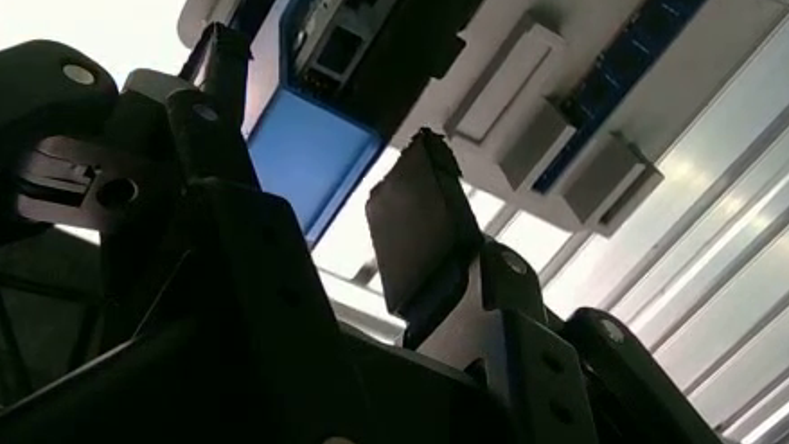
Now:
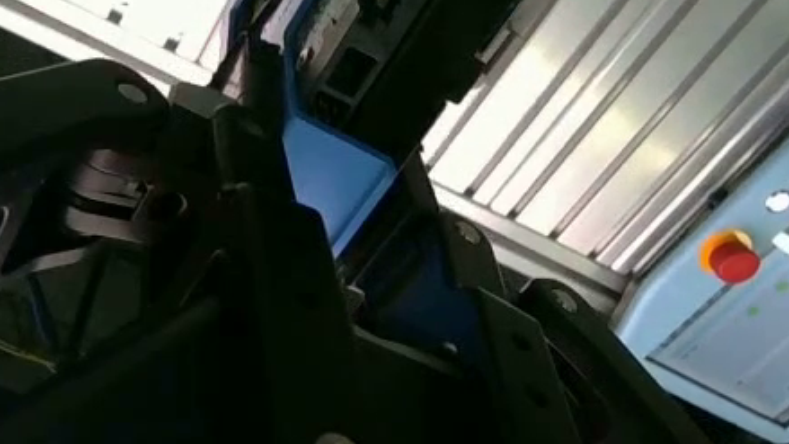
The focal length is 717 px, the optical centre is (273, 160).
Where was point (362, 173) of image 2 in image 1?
moved
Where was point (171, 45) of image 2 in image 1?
hidden
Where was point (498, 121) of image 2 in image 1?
[602, 270]
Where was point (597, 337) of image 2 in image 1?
on the gripper
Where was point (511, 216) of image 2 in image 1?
hidden
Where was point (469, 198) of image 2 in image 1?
hidden
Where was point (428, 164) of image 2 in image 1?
hidden
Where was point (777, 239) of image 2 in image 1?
out of view
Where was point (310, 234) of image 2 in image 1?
on the gripper
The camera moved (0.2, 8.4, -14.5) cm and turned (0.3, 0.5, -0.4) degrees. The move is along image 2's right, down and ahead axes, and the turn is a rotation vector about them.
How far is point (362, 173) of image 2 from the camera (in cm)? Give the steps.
Same point in image 1: it moved, so can't triangulate
Depth: about 12.3 cm
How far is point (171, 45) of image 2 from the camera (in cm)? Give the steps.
Same point in image 1: hidden, so can't triangulate
Depth: about 47.0 cm
